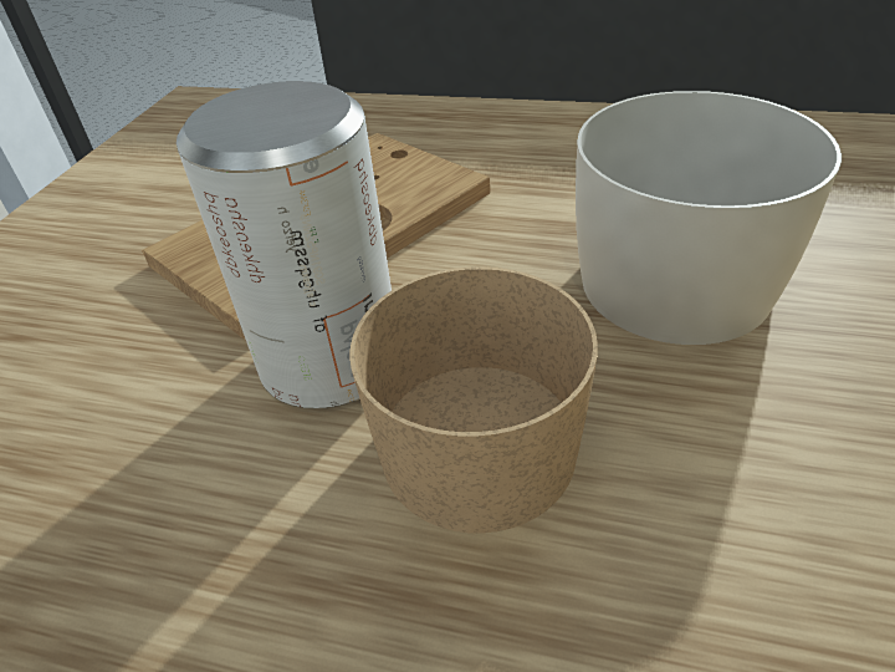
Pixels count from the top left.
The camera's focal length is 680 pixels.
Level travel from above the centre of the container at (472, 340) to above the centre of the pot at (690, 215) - 14.5 centimeters
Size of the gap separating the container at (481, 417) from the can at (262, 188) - 1.1 centimeters
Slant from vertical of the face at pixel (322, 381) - 0°
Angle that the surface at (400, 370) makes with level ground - 86°
